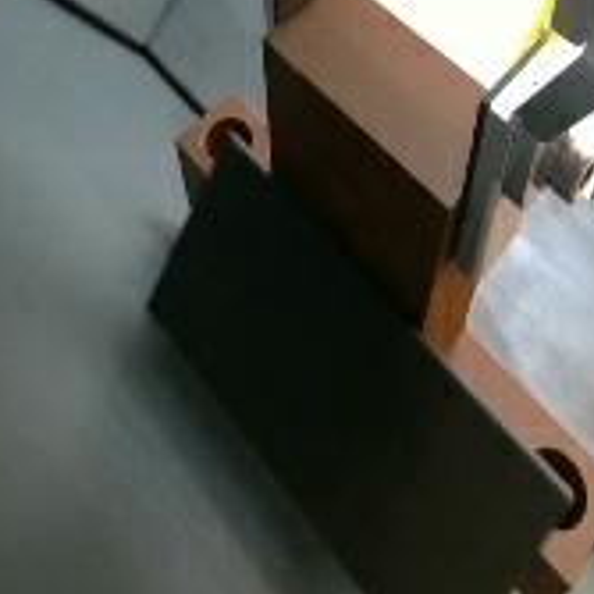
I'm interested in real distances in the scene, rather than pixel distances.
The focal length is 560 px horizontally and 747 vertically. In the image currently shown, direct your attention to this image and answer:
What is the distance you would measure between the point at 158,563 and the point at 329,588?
0.047 meters

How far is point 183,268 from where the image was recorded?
0.174m

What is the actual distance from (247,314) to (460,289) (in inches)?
2.43

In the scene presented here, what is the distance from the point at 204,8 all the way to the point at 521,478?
0.477 metres

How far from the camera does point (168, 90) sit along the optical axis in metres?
0.463

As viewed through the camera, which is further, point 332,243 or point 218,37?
point 218,37

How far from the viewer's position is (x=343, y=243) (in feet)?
0.511

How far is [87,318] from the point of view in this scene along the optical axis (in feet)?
0.506

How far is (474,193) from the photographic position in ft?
0.373

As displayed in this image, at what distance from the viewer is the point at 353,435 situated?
0.484 ft

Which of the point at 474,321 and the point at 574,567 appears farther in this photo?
the point at 474,321

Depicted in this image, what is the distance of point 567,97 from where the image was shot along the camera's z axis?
0.092 meters

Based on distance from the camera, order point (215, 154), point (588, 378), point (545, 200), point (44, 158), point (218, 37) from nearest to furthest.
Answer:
point (44, 158), point (215, 154), point (588, 378), point (545, 200), point (218, 37)

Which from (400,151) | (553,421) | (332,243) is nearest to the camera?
(400,151)

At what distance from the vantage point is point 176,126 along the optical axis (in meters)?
0.388

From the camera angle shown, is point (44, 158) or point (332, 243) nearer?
point (332, 243)

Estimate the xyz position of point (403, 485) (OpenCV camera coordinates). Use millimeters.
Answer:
(27, 36, 141)

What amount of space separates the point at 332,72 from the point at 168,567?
0.091 meters

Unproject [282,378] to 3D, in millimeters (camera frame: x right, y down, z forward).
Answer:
(-4, 17, 158)

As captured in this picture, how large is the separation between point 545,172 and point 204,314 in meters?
0.105

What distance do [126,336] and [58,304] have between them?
0.019 metres

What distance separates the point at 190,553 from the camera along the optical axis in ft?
0.386

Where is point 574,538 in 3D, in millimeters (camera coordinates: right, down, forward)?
(81, 53, 158)
